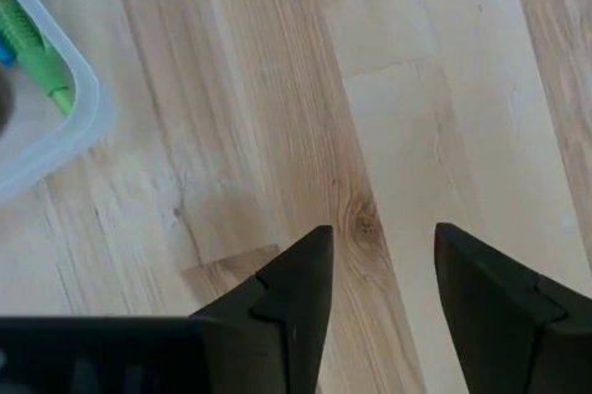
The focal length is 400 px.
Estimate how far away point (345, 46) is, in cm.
17.0
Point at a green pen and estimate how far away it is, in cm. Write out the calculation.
Position in the image: (41, 65)
Opposite edges: (1, 36), (27, 17)
Size in the image = sqrt((27 - 1)**2 + (36 - 17)**2) = 32 px
Actual size ~ 1.2 cm
Depth = focal length * actual size / size in the image = 400 * 1.2 / 32 = 15.0 cm
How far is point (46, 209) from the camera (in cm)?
15.7
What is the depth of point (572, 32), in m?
0.182
